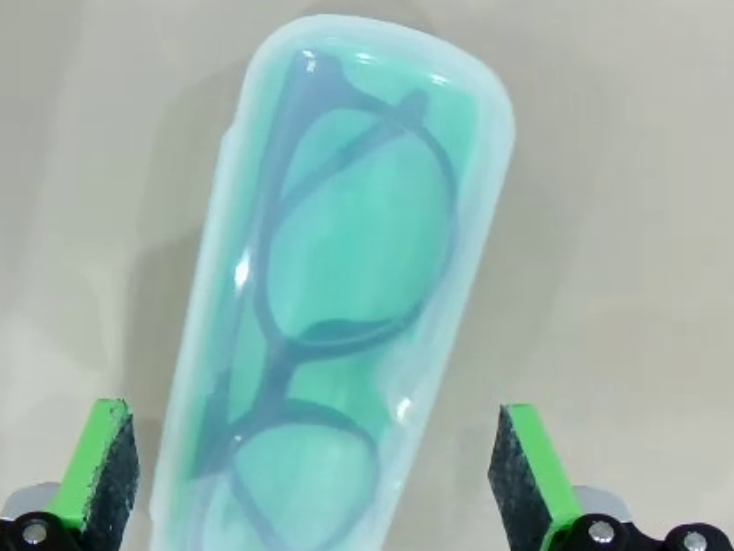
Looking at this photo, what's the depth of the spot at (x=240, y=390)?
roughly 15.9 centimeters

Given the spot at (x=32, y=539) and the spot at (x=293, y=31), return the one closer to the camera.
the spot at (x=32, y=539)

Is the spot at (x=387, y=160) at less than 31 centimeters from the camera?
yes

What distance separates the spot at (x=440, y=206) from the camera?
roughly 15.4 centimeters

